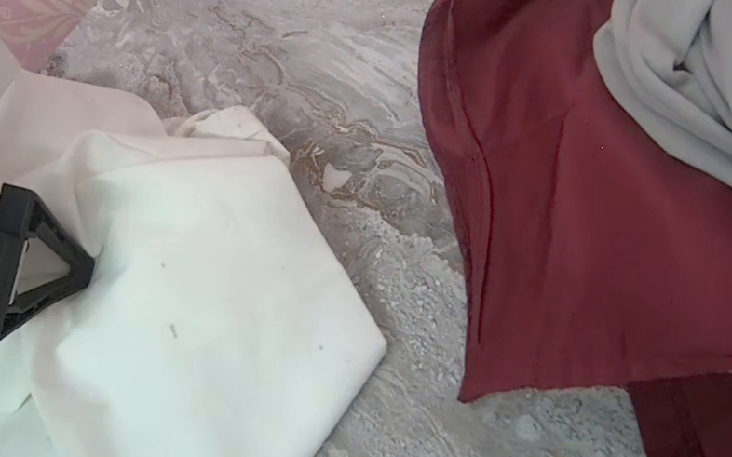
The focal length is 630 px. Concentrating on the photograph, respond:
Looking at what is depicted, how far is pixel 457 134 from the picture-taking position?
1.175ft

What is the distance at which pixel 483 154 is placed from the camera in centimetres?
35.2

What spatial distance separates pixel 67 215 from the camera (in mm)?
317

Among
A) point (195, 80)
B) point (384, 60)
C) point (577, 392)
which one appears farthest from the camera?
point (195, 80)

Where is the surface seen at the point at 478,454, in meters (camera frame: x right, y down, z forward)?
(0.048, 0.092, 0.294)

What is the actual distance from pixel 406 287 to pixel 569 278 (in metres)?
0.095

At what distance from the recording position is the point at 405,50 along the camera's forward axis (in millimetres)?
433

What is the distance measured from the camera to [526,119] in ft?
1.088

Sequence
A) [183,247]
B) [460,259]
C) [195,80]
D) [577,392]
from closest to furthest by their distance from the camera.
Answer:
[577,392]
[183,247]
[460,259]
[195,80]

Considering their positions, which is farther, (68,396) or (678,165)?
(68,396)

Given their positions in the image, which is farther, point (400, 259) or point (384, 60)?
point (384, 60)

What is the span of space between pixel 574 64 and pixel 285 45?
9.38 inches

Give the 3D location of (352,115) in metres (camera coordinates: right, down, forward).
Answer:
(-0.010, -0.073, 0.419)

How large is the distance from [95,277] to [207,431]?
92mm

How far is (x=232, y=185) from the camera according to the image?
33.3 cm

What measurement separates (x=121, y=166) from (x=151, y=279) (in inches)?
2.36

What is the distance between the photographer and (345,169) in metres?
0.398

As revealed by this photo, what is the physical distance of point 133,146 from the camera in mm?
332

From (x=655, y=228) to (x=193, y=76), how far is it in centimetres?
37.0

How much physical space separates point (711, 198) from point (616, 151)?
41 mm

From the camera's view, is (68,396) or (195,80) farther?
(195,80)

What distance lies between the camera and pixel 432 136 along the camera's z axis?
0.362m

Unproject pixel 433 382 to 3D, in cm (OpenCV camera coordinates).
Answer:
(3.1, 6.8, 31.6)
